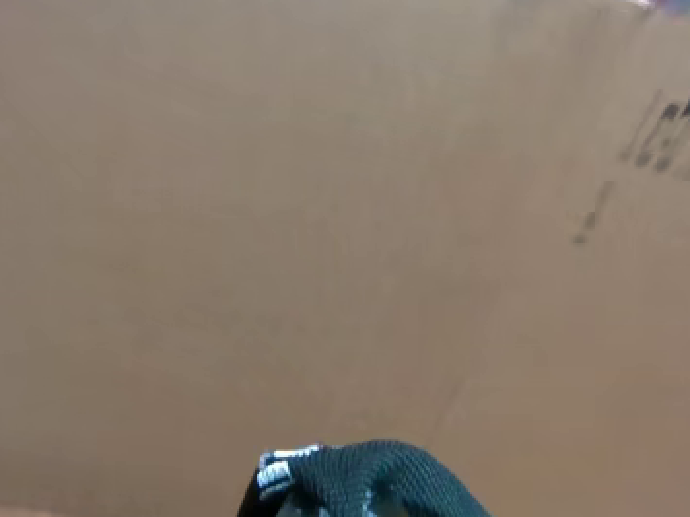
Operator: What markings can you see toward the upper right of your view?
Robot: There are some blurry, dark, slanted marks that look like printing or handwriting.
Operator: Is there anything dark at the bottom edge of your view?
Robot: Yes, there is.
Operator: How much distance separates the camera from the cardboard wall at (210, 185)? Answer in millimeters. No need to be exact.
Robot: about 589 millimetres
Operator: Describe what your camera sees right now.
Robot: A plain brown surface that looks like cardboard fills most of the view, with a few dark marks toward the upper right. At the bottom is a dark, textured, fabric-like item with some white stripes or trim on its left side.
Operator: Length of the straight line joining the point at (189, 341) and the cardboard wall at (210, 185)? Answer in millimeters. No need to be exact.
Robot: about 183 millimetres
